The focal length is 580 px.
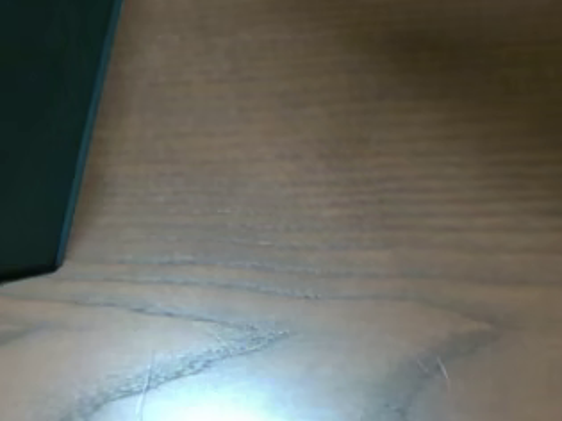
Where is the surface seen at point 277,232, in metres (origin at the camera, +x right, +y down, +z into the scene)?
(-0.002, 0.009, 0.238)

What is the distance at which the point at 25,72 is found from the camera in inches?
7.33

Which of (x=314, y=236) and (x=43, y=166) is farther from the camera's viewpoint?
(x=314, y=236)

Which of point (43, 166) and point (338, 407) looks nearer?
point (43, 166)

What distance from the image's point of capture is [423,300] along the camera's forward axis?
0.23 meters

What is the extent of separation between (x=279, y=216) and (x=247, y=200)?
0.01m

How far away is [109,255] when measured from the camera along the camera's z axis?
246mm

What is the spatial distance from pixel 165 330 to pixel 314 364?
0.212ft

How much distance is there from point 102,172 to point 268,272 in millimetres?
83

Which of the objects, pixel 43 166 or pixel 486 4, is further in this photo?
pixel 486 4

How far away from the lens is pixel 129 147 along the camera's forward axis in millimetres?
245

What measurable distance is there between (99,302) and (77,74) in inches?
3.73

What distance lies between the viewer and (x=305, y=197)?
23.8 cm

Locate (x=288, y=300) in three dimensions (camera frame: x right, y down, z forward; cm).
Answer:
(0.3, 3.7, 23.8)

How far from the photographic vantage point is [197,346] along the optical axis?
241 millimetres

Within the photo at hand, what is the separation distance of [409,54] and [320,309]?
0.11 metres

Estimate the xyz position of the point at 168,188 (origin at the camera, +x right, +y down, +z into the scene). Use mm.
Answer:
(-47, -9, 243)

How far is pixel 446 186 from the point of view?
0.761 ft

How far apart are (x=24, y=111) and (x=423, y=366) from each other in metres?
0.18

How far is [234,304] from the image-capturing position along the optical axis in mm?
240

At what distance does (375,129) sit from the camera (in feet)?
0.77
